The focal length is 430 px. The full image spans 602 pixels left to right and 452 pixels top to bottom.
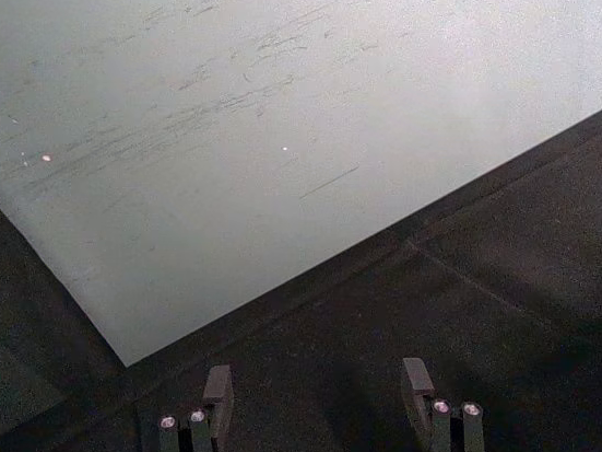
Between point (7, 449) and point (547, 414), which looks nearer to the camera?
point (547, 414)

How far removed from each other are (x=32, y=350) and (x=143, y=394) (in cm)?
32.4

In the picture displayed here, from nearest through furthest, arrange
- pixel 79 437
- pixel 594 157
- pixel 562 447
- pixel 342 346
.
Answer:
1. pixel 562 447
2. pixel 342 346
3. pixel 79 437
4. pixel 594 157

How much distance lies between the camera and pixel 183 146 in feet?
2.142

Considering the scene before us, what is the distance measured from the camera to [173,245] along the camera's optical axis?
70.3 centimetres

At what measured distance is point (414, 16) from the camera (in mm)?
705

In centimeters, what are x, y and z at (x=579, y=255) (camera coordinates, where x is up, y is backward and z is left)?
(-2.3, -34.2, -22.2)

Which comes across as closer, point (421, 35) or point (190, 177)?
point (190, 177)

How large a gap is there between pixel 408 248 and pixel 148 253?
1.469ft

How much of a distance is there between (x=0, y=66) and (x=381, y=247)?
531 millimetres

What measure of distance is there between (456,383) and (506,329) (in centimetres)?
5.7

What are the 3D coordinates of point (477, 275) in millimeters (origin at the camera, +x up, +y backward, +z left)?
(-41, -359, -147)

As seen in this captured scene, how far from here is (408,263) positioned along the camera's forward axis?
0.398 metres

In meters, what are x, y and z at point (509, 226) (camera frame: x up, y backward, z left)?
(0.000, -0.393, -0.191)

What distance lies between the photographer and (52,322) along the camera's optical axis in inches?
24.48

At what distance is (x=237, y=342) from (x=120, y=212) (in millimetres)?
365

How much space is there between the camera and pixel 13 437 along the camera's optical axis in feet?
1.314

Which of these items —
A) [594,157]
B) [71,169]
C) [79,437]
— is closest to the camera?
[79,437]

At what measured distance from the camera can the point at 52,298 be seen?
62.1cm

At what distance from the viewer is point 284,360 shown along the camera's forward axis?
35.5 cm

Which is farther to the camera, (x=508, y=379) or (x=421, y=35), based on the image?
(x=421, y=35)

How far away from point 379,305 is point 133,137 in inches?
17.69

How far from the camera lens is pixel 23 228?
2.031ft
